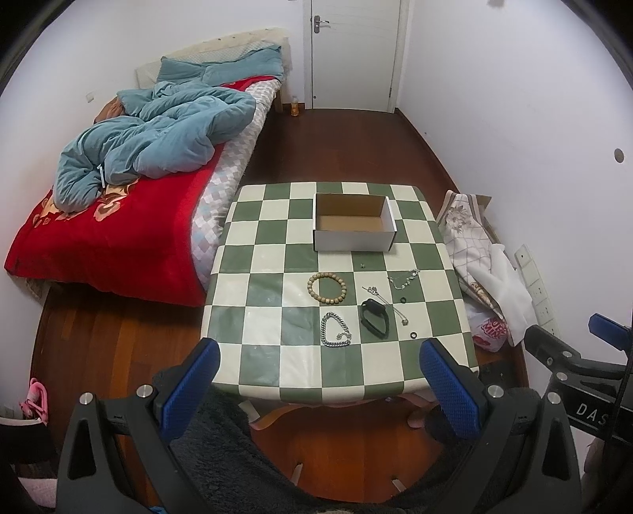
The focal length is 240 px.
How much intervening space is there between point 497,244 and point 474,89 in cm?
91.0

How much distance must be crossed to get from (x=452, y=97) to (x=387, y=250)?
139.2cm

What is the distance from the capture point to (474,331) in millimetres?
783

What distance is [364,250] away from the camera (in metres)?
0.557

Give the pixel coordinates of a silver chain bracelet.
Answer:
(335, 336)

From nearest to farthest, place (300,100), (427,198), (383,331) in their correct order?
(383,331) < (427,198) < (300,100)

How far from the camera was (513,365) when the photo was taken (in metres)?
0.760

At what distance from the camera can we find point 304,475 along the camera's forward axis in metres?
0.602

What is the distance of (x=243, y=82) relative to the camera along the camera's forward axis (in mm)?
1358

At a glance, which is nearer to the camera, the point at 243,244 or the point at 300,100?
the point at 243,244

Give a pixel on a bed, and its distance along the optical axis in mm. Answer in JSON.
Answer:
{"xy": [118, 221], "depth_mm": 560}

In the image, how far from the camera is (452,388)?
75mm

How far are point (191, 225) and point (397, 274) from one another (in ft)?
1.750

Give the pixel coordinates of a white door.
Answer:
(351,51)

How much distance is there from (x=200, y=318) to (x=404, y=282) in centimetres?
80.1

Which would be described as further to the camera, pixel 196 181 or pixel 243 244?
pixel 196 181

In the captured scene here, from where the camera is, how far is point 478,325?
0.772 metres

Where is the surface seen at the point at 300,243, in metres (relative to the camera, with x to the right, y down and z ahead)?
(-0.043, -0.059, 0.573)

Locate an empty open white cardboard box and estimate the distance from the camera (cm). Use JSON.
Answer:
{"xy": [353, 222], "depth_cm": 60.9}

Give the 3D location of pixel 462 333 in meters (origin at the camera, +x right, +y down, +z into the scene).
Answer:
(0.310, 0.141, 0.444)

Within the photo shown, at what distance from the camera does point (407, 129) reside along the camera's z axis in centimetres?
192.4

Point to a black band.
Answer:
(374, 318)

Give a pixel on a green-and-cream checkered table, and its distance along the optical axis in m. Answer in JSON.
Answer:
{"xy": [260, 300], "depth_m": 0.490}
